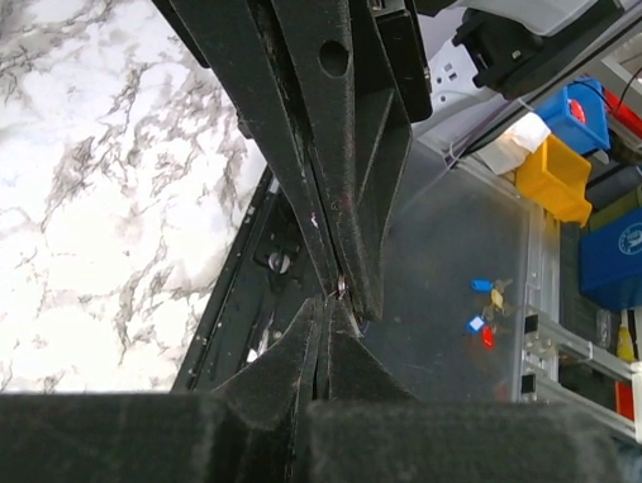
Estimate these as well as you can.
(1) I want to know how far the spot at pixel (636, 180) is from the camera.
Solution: 233.0 cm
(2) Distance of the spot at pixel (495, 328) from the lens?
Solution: 82.4 cm
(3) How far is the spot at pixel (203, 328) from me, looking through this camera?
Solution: 59.6 cm
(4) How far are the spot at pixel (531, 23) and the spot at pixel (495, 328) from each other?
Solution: 55.9 cm
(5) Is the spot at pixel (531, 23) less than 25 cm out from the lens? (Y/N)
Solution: N
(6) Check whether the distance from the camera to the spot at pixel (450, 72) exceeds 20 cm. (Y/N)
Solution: Y
